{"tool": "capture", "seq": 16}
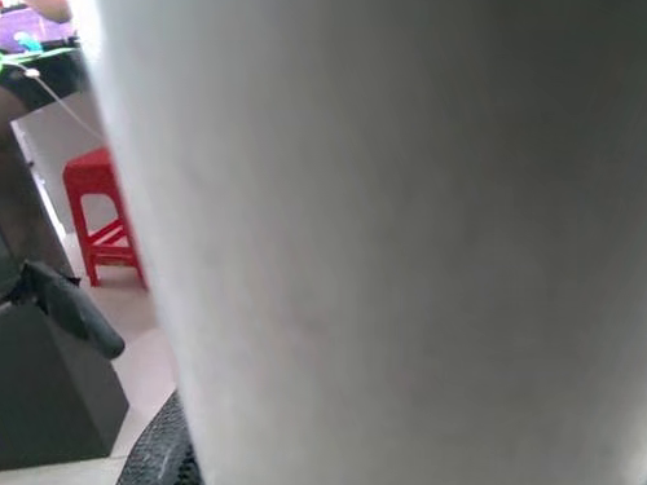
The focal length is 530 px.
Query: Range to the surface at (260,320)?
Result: 47 mm.
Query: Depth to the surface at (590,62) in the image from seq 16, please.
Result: 36 mm.
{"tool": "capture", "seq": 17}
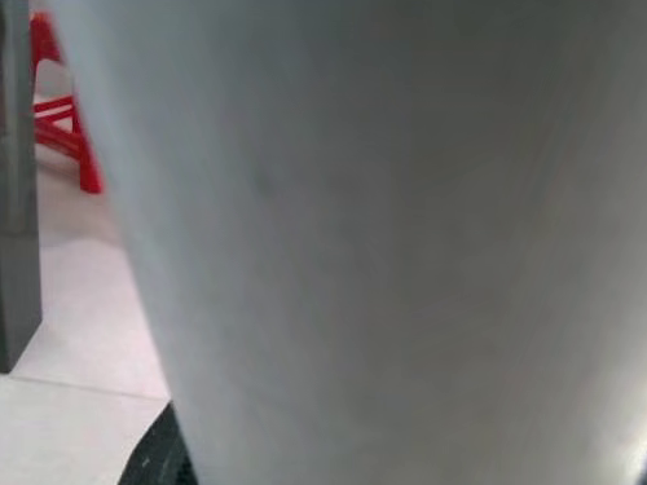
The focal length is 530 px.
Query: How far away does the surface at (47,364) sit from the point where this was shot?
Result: 877 mm.
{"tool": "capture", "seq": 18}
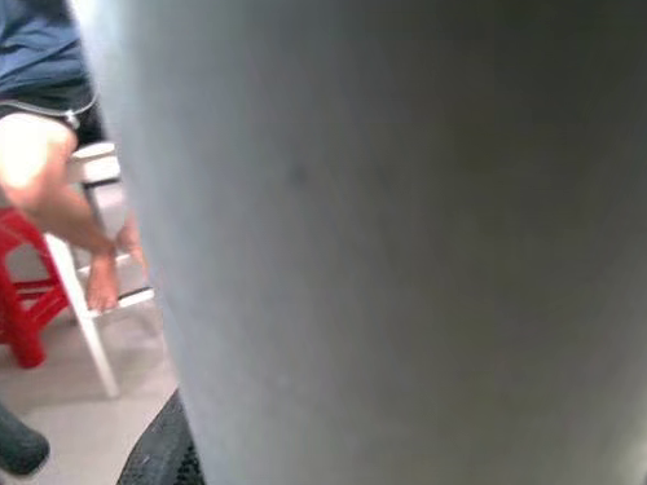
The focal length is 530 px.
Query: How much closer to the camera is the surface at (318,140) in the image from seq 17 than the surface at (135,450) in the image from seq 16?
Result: 25 mm.
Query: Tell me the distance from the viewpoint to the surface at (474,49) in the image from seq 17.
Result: 37 mm.
